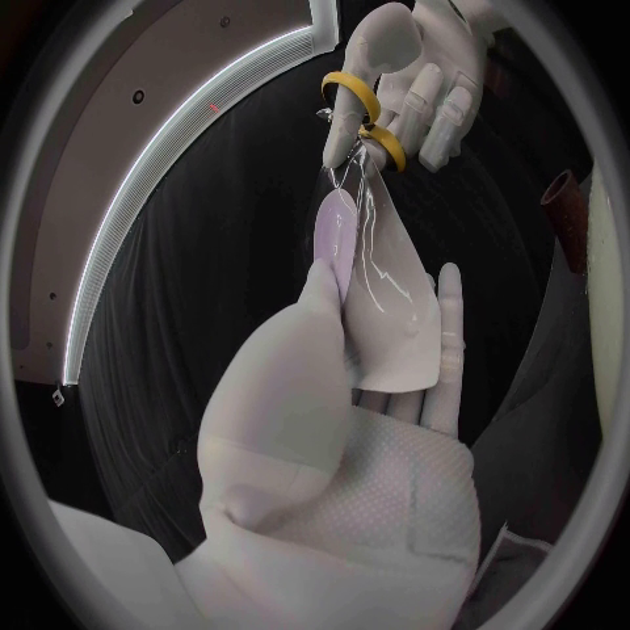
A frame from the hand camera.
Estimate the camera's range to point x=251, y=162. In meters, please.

0.593 m

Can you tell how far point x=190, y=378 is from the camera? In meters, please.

0.526 m

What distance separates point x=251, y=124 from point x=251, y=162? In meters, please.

0.244 m

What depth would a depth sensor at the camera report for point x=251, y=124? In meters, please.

0.632 m

